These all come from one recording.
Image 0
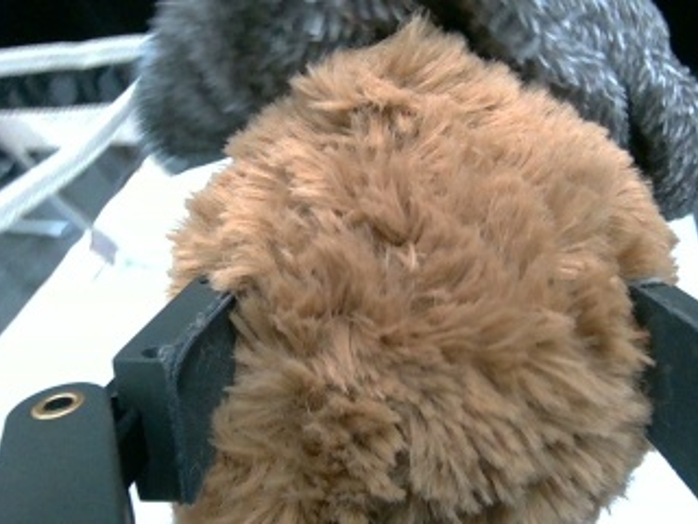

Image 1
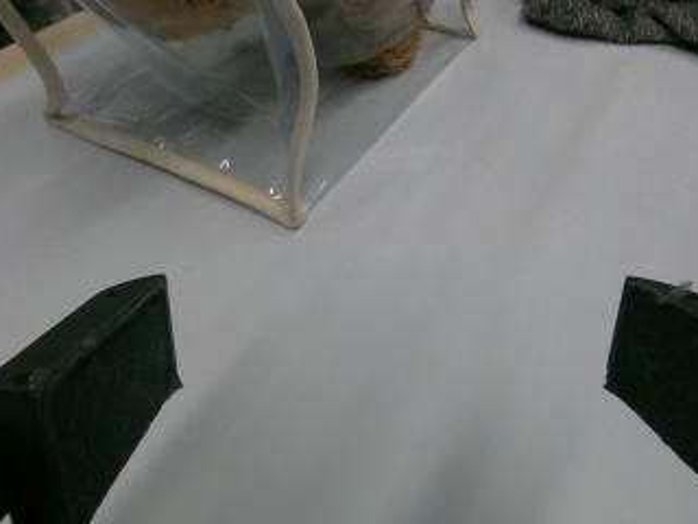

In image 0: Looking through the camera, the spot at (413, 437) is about 73mm away.
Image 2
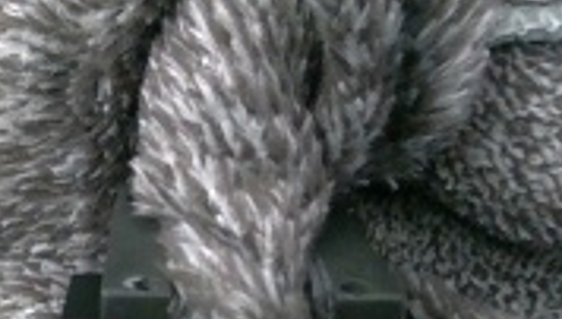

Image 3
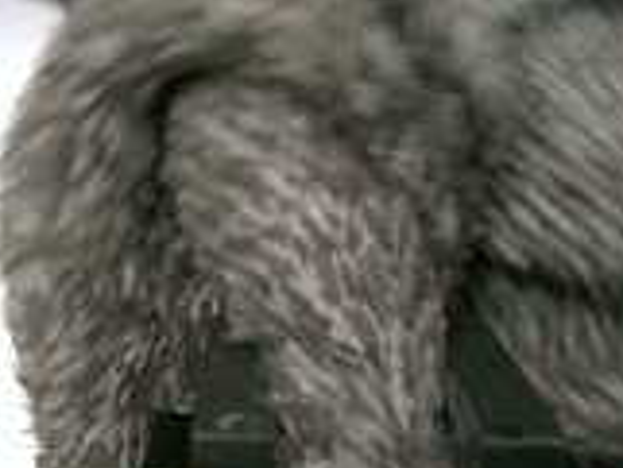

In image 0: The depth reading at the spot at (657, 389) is 76mm.
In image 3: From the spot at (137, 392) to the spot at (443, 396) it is 35mm.
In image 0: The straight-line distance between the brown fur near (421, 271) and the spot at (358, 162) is 21mm.
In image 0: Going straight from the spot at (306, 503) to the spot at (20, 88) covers 320mm.
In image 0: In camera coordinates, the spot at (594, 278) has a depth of 76mm.
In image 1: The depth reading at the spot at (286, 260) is 241mm.
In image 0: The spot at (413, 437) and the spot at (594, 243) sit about 44mm from each other.
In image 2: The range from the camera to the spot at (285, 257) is 80mm.
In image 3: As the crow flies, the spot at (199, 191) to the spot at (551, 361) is 48mm.
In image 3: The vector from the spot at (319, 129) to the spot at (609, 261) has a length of 37mm.
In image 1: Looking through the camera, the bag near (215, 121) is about 316mm away.
